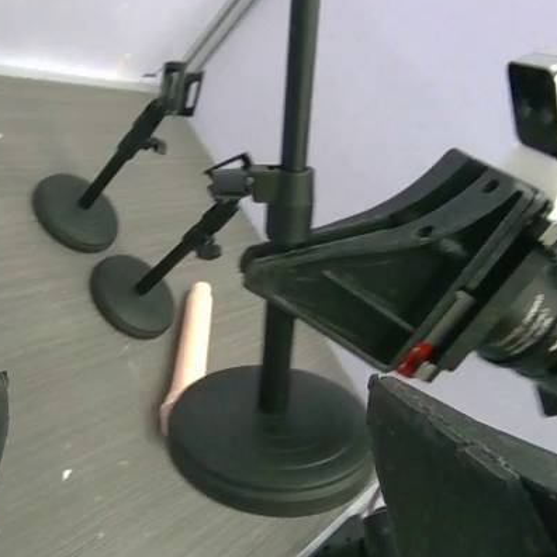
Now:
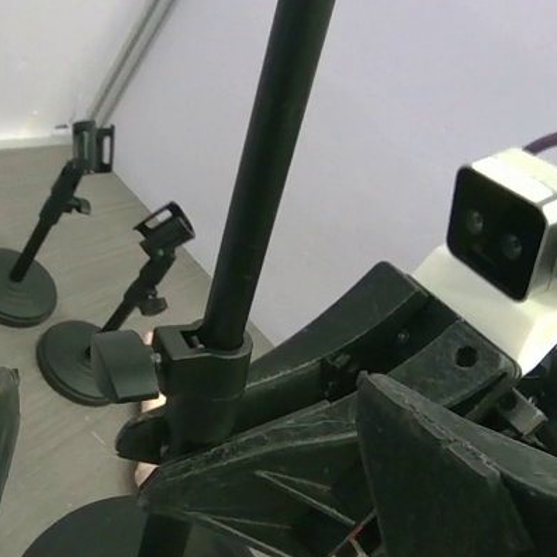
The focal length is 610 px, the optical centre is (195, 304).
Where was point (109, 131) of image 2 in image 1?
[197, 77]
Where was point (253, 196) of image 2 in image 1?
moved
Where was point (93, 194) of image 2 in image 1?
[171, 139]
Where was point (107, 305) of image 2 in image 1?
[162, 249]
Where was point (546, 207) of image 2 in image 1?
moved
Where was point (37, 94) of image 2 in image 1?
[133, 38]
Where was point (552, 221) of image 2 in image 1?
moved
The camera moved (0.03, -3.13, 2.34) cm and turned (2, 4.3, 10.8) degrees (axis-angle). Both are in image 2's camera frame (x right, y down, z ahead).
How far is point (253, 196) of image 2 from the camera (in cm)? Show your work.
In image 1: it moved, so can't triangulate
Depth by eye: about 14.6 cm
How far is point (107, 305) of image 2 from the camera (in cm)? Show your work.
In image 1: (162, 249)
Lens distortion: small
With the camera's turn undone = (162, 249) rotated by (-2, -4.3, -10.8) degrees = (108, 281)
Shift in y = 281 - 305 = -24 px
Pixels from centre = 281 - 304 = -23 px
Depth = (focal length * move down - pixels from centre * move ahead) / shift = (610 * (-3.13) - (-23) * 2.34) / (-24) = (-1909.3 - (-53.82)) / (-24) = -1855.48 / (-24) = 77.3 cm
